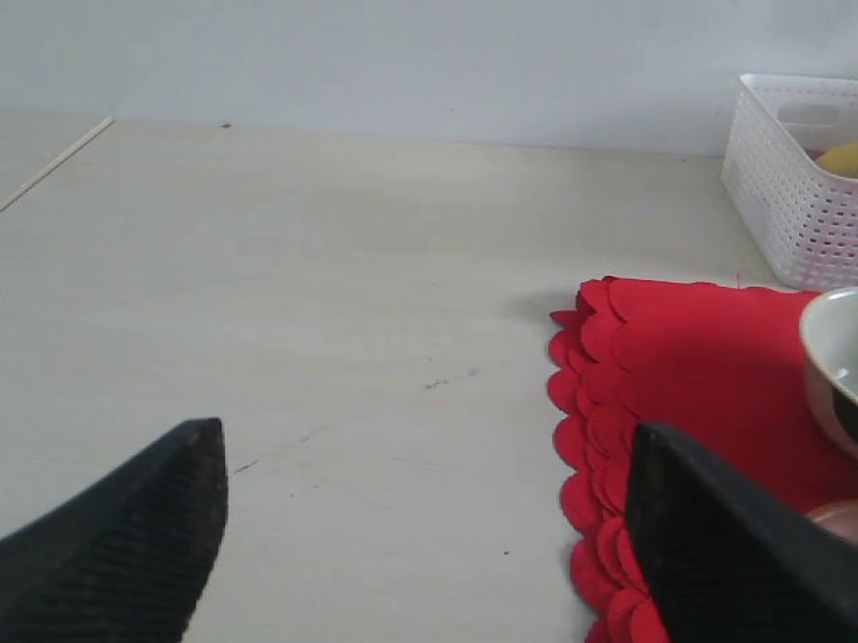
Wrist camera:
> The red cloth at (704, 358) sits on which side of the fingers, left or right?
right
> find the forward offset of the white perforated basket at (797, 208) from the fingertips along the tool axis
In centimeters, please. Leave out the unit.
31.0
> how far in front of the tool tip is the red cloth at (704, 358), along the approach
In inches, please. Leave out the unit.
9.2
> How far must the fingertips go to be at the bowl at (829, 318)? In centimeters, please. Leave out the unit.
30.1
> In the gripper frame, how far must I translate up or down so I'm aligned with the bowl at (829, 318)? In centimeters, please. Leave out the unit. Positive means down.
6.0
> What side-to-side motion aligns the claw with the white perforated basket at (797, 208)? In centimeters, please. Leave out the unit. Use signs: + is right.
23.1
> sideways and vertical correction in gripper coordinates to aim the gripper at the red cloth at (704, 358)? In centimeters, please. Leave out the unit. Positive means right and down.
15.4, 9.3
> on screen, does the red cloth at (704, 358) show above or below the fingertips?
above
